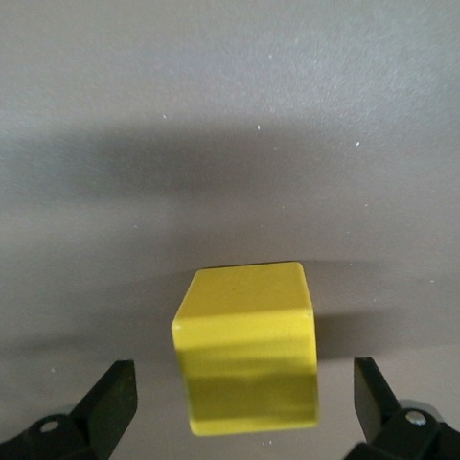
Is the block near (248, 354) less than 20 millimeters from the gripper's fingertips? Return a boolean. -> False
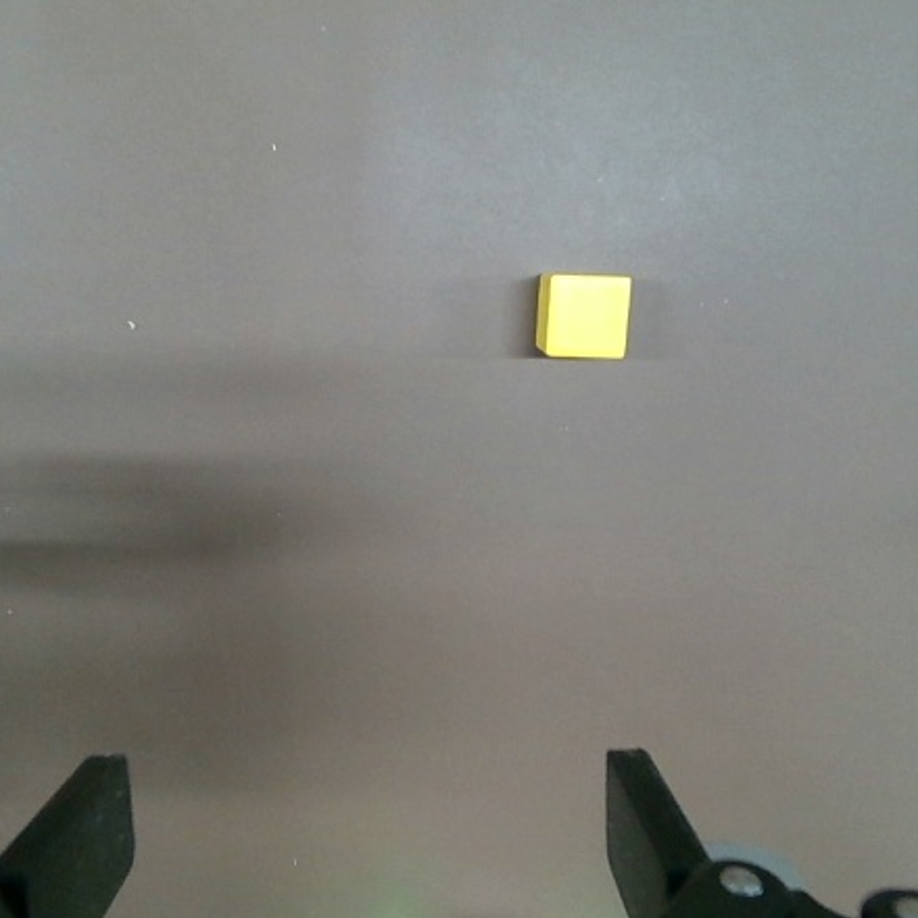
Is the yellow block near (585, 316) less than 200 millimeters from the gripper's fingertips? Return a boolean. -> False
